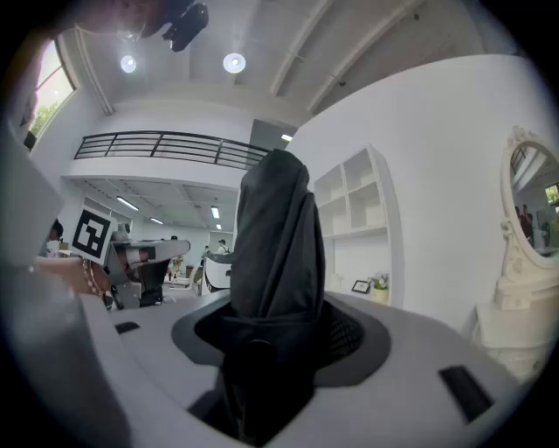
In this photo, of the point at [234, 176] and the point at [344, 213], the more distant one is the point at [234, 176].
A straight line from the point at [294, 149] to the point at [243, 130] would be 1.8 m long.
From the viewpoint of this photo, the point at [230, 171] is 2.6 m away.
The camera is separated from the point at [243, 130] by 3.3 m.
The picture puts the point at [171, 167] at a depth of 2.1 m.
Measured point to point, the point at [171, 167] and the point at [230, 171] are 1.2 m apart.
